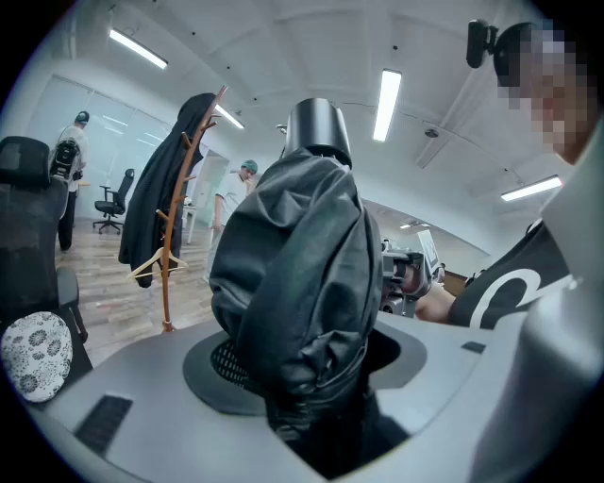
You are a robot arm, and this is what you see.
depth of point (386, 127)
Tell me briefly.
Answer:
156cm.
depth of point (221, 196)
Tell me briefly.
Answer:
141cm.
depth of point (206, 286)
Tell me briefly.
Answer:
161cm.
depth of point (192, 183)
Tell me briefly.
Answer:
335cm.
